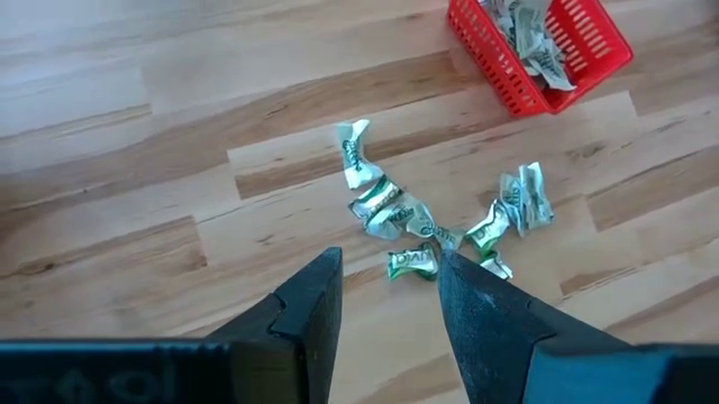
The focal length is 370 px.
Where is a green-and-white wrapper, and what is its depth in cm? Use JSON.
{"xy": [363, 172], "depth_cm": 32.1}
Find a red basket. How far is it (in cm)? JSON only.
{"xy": [590, 40], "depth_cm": 35.2}
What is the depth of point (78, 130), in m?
0.285
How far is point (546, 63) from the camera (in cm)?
34.3
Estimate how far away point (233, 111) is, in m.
0.311
